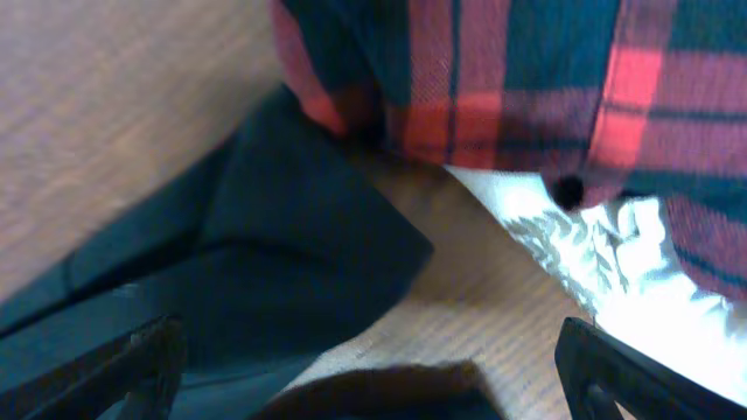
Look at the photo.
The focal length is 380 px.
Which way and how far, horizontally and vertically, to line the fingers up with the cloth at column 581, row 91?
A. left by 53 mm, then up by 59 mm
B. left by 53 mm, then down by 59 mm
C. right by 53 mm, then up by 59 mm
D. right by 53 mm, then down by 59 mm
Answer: C.
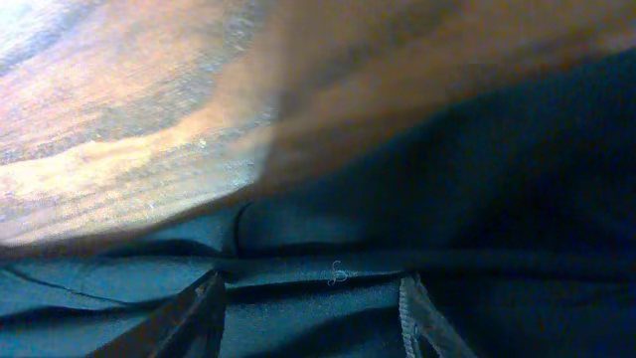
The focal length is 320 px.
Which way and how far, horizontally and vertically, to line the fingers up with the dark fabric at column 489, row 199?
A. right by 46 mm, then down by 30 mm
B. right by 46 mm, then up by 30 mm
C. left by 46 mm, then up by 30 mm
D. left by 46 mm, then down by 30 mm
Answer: B.
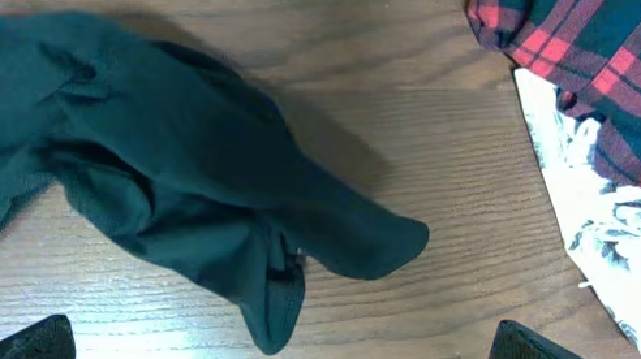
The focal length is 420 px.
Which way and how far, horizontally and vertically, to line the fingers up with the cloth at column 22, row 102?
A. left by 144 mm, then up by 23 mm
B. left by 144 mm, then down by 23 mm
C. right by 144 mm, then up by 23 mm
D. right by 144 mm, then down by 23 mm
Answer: A.
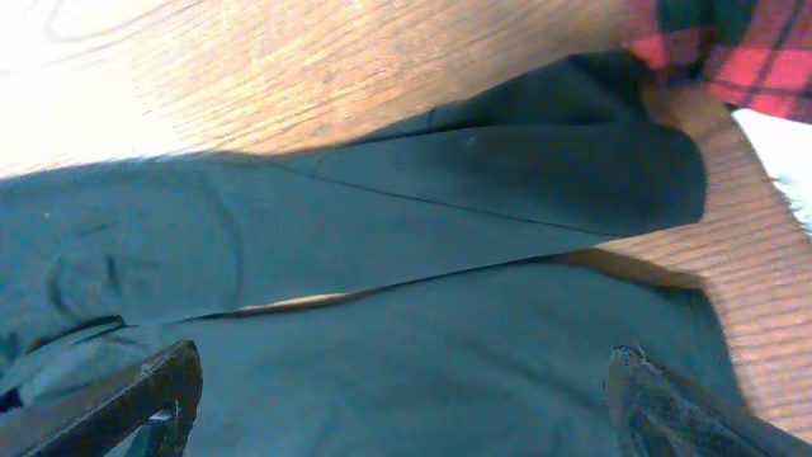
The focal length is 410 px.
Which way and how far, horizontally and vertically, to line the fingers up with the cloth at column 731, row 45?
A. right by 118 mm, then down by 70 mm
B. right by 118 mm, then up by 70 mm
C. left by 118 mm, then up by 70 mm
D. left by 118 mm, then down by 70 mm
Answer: B.
